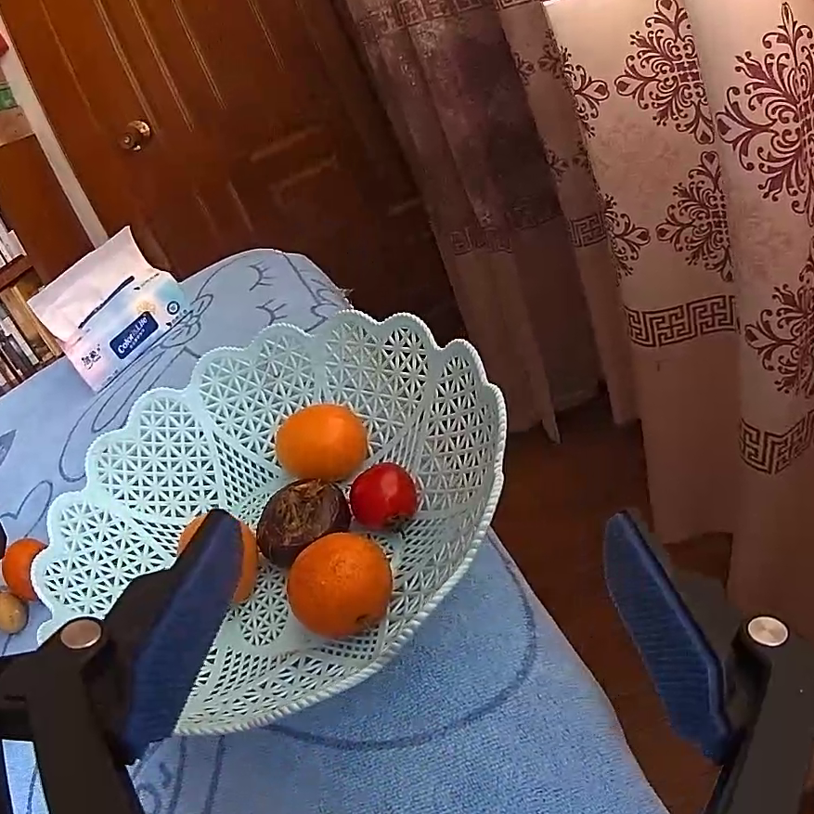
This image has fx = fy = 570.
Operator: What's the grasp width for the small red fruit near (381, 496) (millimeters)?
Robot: 28 millimeters
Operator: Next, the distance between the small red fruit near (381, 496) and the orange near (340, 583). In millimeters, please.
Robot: 51 millimeters
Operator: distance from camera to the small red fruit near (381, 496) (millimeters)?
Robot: 226 millimeters
